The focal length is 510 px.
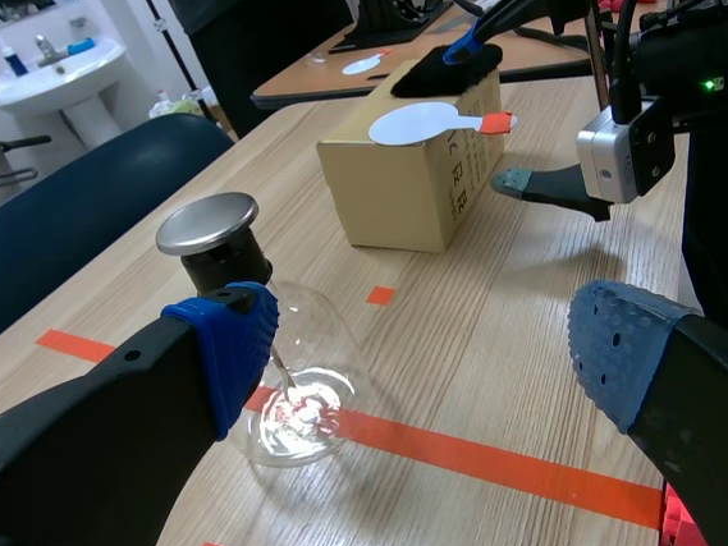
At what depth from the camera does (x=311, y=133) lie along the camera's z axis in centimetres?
71.4

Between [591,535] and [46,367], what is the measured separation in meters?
0.456

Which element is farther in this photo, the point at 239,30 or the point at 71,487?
the point at 239,30

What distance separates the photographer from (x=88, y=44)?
2296 mm

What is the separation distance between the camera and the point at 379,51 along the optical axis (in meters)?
0.948

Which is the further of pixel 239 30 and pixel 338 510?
pixel 239 30

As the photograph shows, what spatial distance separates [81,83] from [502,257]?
226.4 cm

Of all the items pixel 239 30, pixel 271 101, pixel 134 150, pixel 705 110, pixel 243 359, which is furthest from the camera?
pixel 239 30

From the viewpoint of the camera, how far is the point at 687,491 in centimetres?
8.6

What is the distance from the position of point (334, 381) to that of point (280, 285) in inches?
2.79

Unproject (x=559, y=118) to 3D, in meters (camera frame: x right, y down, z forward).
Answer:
(0.217, -0.172, 0.550)

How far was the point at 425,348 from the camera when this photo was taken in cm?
34.6

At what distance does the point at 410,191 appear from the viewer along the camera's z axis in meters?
0.393

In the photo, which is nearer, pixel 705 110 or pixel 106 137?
pixel 705 110

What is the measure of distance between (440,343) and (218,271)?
0.554ft

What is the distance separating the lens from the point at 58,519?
0.068 meters

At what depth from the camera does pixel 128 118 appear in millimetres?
2420

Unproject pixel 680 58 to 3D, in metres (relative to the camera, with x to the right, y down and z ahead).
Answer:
(0.177, -0.121, 0.275)

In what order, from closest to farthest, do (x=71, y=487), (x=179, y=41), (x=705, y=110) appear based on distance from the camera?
(x=71, y=487)
(x=705, y=110)
(x=179, y=41)

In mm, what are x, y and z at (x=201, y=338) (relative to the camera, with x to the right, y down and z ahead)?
(-31, 13, 98)

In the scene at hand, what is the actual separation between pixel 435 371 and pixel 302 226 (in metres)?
0.250

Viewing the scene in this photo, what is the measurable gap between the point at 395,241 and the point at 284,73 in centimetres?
69.0

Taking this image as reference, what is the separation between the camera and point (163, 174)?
2.315 ft
